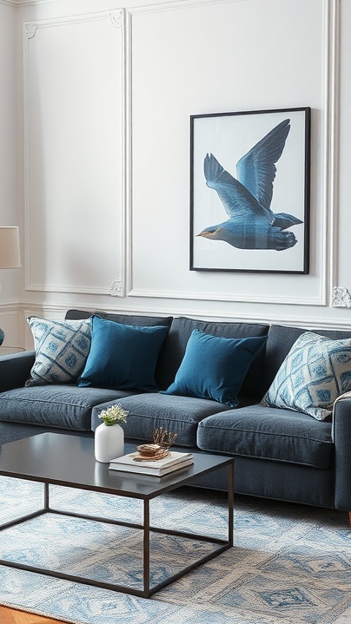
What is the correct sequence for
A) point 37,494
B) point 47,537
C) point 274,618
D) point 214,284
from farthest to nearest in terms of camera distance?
1. point 214,284
2. point 37,494
3. point 47,537
4. point 274,618

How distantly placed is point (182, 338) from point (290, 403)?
3.38 ft

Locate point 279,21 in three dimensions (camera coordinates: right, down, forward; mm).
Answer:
(603, -1691, 5109)

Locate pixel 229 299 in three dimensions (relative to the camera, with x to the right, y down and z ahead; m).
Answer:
(0.33, -0.07, 5.38)

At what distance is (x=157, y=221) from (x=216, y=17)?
1308mm

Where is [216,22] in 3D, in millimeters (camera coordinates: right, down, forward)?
(251, -1755, 5327)

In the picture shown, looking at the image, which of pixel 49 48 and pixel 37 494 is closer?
pixel 37 494

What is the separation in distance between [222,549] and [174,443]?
81 centimetres

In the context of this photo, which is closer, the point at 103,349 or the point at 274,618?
the point at 274,618

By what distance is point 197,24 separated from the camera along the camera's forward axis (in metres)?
5.40

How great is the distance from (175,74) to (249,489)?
2.70 meters

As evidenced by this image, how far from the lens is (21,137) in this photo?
624 cm

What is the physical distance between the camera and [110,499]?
4532 mm

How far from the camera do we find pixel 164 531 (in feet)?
12.9

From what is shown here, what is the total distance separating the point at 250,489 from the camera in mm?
4178

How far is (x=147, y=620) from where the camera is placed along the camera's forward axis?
3073 millimetres

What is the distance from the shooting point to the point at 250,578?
3.43 metres

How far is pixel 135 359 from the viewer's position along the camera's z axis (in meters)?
5.04

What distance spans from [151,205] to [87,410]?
1614 millimetres

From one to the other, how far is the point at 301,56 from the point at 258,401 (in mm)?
1985

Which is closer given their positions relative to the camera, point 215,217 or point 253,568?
point 253,568

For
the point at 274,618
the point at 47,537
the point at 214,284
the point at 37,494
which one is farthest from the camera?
the point at 214,284

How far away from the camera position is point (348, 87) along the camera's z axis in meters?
4.91
